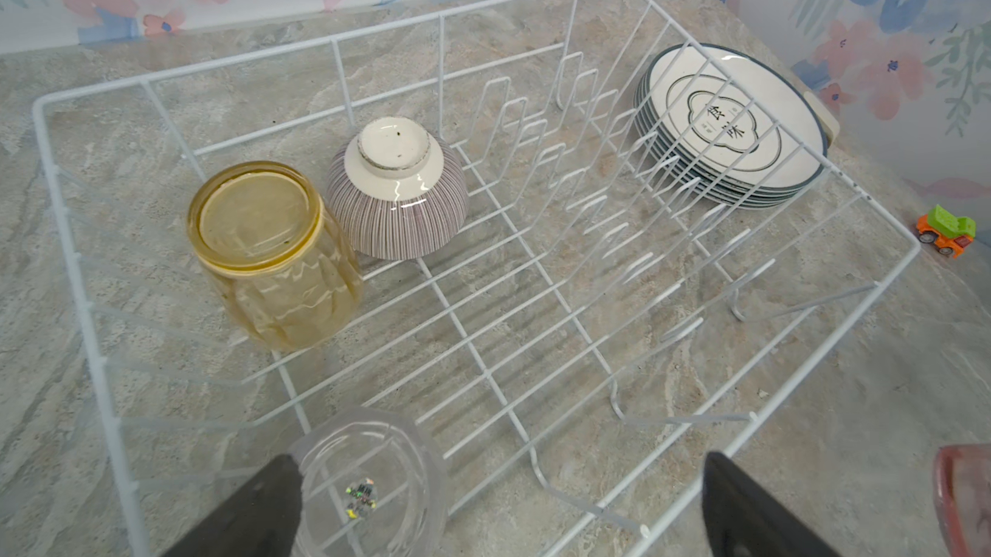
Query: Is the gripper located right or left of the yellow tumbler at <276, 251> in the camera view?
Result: Right.
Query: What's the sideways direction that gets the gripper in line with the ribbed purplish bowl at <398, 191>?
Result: Left.
